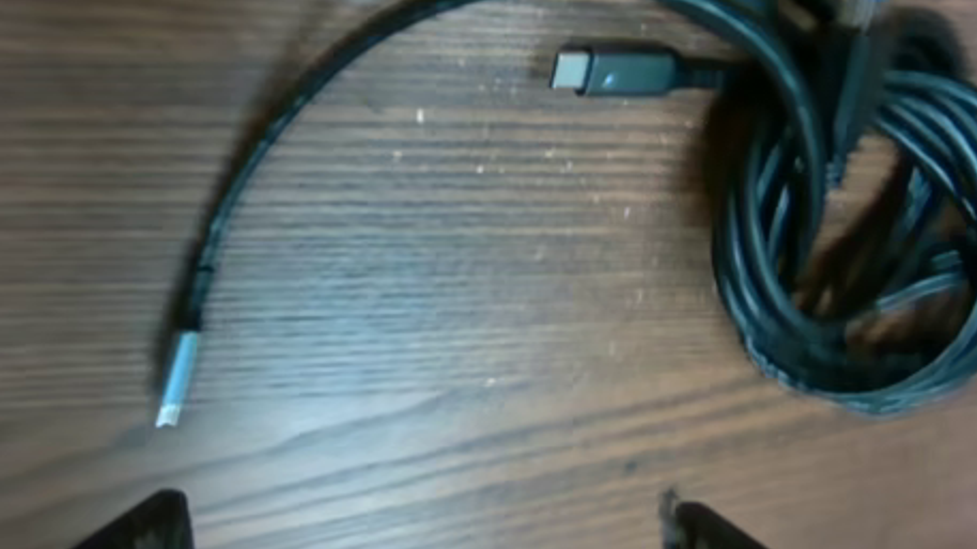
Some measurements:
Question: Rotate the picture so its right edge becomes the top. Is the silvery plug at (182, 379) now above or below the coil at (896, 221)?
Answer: Below.

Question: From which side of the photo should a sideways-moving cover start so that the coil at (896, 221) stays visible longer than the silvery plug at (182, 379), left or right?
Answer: Left.

